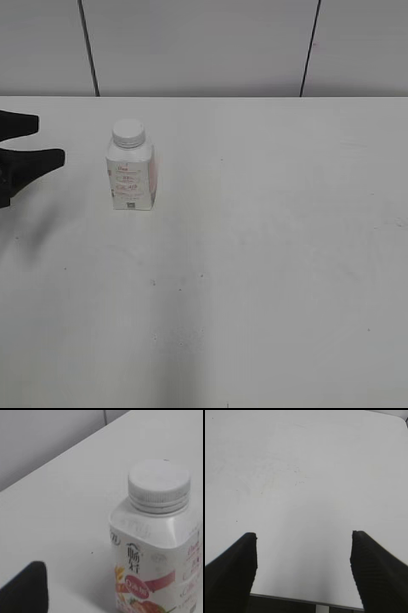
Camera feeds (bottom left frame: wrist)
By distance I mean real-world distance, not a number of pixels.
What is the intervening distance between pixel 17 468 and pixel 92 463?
11.1 cm

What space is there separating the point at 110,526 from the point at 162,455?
27.0 cm

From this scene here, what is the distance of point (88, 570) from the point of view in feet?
0.994

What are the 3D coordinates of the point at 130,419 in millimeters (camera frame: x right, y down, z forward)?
(52, -170, 570)

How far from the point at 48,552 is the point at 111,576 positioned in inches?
2.95

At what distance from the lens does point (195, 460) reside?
42.9cm

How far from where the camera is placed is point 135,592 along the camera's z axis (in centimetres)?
22.6

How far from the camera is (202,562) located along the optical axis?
223mm

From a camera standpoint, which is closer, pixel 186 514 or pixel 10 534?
pixel 186 514

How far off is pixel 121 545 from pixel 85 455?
0.970 feet

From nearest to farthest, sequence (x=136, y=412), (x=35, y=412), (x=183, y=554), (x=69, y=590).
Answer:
(x=183, y=554) → (x=69, y=590) → (x=35, y=412) → (x=136, y=412)

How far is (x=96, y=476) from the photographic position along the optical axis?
0.430 metres

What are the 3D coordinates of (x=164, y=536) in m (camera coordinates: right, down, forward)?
(0.038, 0.015, 0.188)

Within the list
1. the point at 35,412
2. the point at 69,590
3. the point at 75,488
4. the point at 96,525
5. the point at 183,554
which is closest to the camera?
the point at 183,554

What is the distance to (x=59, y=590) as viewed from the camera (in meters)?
0.291

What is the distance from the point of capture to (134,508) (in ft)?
0.651

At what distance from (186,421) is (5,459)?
30.4cm

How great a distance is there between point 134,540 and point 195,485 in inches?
8.56

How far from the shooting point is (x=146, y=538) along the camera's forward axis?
0.627 ft

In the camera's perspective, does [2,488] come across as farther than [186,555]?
Yes

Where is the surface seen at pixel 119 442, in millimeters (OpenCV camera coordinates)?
(29, -110, 499)

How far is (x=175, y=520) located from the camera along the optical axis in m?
0.191

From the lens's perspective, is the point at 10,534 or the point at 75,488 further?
the point at 75,488
